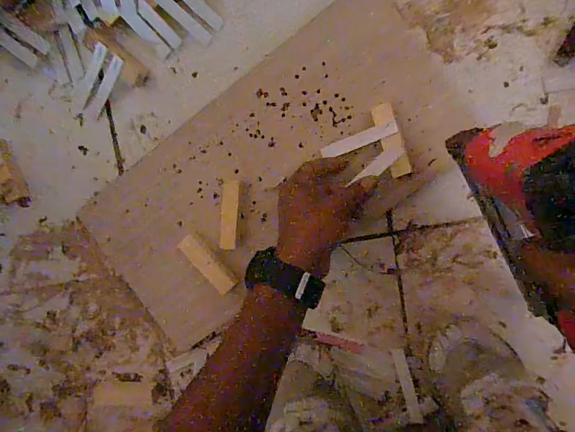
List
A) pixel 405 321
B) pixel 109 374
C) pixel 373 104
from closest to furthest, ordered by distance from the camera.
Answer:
pixel 373 104 < pixel 405 321 < pixel 109 374

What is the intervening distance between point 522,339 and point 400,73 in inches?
13.34

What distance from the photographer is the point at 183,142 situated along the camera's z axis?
1.435ft

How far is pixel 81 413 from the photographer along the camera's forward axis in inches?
19.19

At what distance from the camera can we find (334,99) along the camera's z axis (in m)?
0.404

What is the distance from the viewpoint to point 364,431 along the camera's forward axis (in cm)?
41.1

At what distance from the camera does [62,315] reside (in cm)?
48.7

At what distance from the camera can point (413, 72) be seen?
402 millimetres

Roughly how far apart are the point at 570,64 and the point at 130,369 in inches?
23.97

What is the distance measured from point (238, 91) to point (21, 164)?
0.290 metres

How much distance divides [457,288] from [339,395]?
17.6cm

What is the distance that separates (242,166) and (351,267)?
0.167 meters

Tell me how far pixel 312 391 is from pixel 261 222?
0.625ft

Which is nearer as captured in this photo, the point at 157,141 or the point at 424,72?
the point at 424,72

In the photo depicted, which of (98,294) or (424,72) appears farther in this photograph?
(98,294)

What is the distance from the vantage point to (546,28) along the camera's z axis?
392 millimetres

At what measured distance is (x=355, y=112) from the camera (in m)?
0.402

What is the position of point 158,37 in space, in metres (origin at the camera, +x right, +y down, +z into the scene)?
(-0.142, -0.197, 0.423)

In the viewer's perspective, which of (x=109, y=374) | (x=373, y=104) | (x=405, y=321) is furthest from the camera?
(x=109, y=374)

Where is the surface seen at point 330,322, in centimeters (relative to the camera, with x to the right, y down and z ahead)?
(4.8, 12.0, 43.3)

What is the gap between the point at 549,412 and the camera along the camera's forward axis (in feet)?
1.455

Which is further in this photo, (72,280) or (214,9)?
(72,280)

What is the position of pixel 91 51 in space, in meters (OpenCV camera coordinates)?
(-0.220, -0.184, 0.431)
